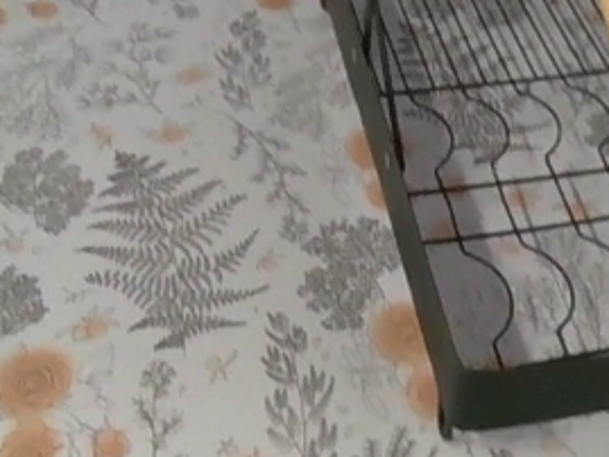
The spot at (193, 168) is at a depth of 0.62 meters.
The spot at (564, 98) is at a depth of 0.65 meters.
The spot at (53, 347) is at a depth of 0.53 meters.
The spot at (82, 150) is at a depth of 0.63 meters.
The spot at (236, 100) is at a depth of 0.66 meters.
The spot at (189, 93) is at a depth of 0.66 meters.
